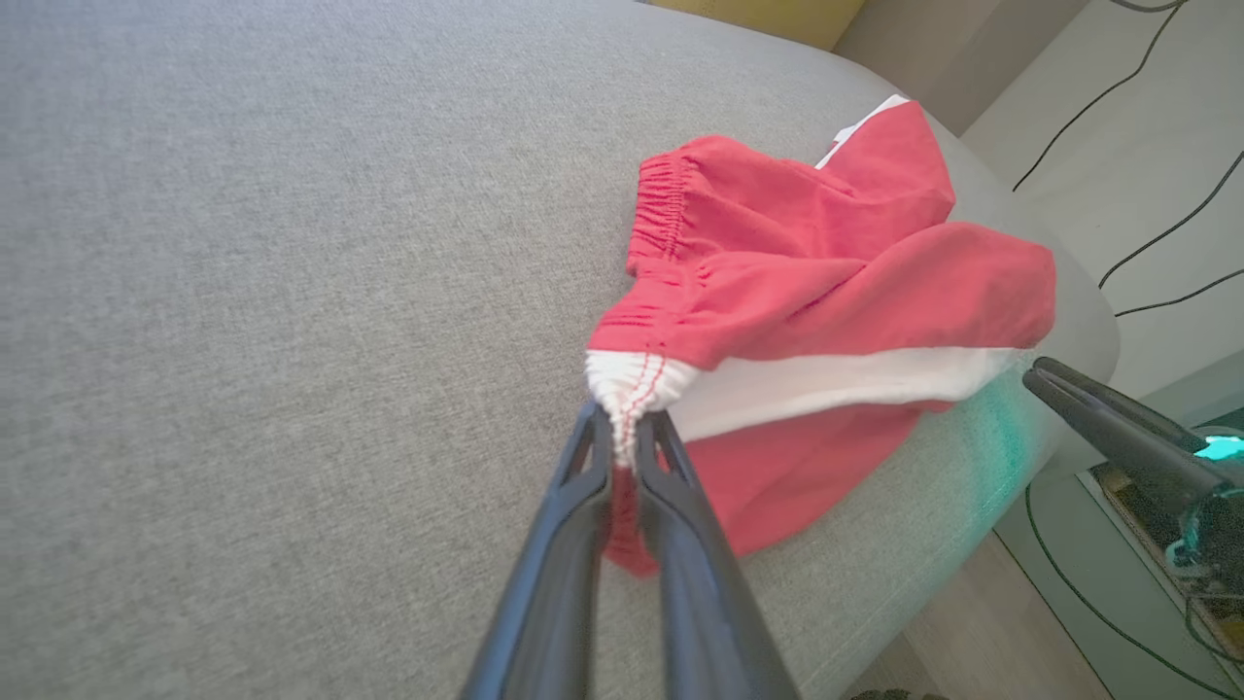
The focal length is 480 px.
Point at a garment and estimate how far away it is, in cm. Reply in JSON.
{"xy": [822, 312], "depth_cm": 15.3}
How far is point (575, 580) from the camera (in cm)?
6.5
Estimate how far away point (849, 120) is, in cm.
41.0
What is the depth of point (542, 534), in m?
0.07
